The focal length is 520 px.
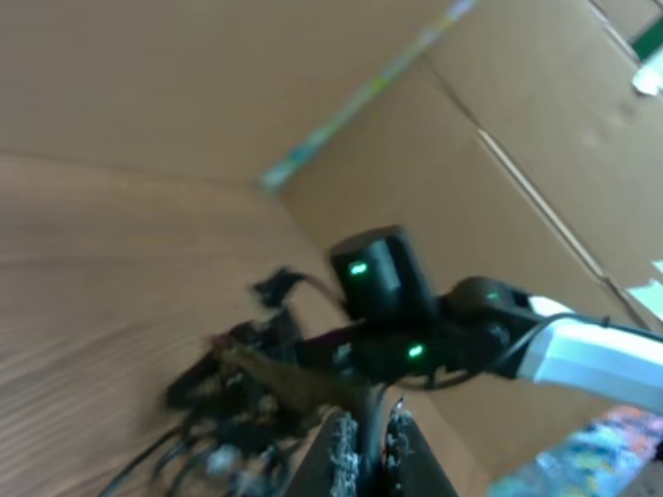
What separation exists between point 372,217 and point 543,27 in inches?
20.21

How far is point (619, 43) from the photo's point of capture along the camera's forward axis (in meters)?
0.93

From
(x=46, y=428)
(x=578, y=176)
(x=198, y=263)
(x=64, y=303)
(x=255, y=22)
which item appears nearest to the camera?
(x=46, y=428)

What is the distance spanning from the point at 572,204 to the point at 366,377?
73.9 cm

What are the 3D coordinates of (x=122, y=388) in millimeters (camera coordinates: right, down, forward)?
(-205, 139, 527)

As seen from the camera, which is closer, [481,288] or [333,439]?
[333,439]

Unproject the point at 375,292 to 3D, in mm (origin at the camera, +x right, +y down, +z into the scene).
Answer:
(35, 34, 404)

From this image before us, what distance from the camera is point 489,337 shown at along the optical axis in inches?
14.86

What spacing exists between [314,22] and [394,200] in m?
0.42

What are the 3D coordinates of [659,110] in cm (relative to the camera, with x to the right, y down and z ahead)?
(61.3, -26.0, 90.7)

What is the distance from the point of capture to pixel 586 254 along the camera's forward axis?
3.169ft

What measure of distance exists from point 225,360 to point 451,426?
2.719 feet

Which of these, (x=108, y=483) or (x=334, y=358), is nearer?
(x=334, y=358)

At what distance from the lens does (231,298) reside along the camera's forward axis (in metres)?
0.78

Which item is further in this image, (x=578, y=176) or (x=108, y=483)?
(x=578, y=176)

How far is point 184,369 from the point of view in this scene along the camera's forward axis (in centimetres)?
60.8

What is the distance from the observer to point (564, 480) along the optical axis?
40.08 inches

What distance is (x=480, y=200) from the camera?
103.8cm

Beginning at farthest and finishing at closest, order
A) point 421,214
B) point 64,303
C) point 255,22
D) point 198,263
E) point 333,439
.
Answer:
point 421,214 > point 198,263 > point 255,22 > point 64,303 > point 333,439

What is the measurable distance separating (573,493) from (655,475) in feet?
2.26

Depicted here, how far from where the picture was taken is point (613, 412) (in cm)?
97.2

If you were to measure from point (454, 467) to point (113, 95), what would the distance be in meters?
0.85

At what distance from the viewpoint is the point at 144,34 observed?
24.72 inches
